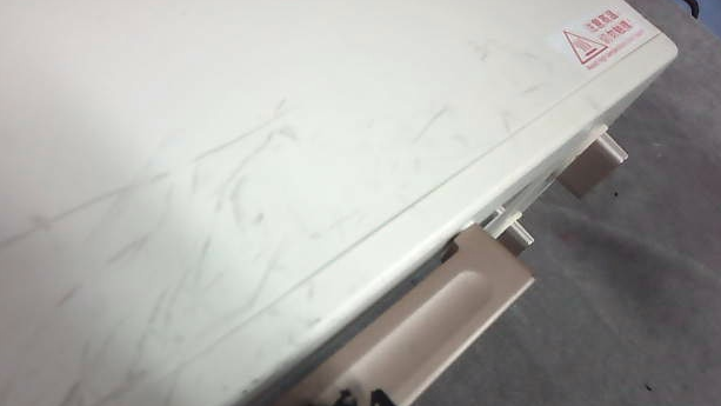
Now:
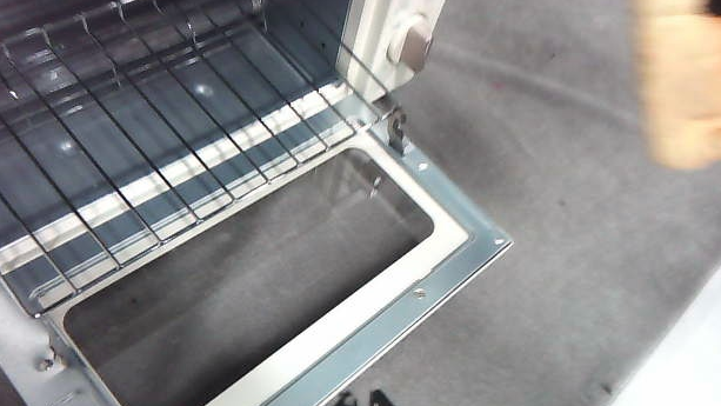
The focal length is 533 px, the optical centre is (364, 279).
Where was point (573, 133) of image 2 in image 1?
[648, 293]
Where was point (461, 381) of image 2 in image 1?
out of view
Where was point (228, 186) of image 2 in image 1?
out of view
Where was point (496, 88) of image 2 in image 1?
[564, 241]
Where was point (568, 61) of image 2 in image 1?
[632, 200]
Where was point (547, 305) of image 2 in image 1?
out of view
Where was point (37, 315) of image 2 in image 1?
out of view
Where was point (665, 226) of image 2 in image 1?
out of view
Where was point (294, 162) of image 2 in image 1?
hidden
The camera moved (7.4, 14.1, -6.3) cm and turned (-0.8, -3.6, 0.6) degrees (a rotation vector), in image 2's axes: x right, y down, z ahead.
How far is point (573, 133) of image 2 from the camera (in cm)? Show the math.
Same point in image 1: (648, 293)
Lens distortion: small
With the camera's turn undone = (648, 293) rotated by (0.8, 3.6, -0.6) degrees = (693, 283)
Disparity in y = 283 − 133 = 150 px
Pixels from centre = 283 − 279 = 4 px
Depth = (focal length × move down − pixels from centre × move ahead) / disparity = (533 × 14.1 − 4 × (-6.3)) / 150 = (7515.3 − (-25.2)) / 150 = 7540.5 / 150 = 50.3 cm
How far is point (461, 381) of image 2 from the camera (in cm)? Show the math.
Same point in image 1: out of view, so can't triangulate
Estimated depth ≈ 36.4 cm
